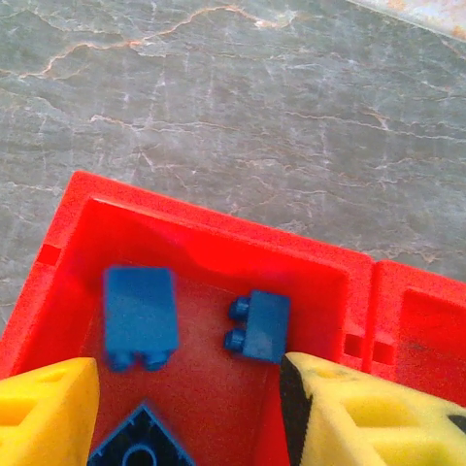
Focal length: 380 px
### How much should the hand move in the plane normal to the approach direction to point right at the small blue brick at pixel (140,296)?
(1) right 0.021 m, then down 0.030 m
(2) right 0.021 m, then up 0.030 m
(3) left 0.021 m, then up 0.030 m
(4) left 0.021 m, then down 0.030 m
4

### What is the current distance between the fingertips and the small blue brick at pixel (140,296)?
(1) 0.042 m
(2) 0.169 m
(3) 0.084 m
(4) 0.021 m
3

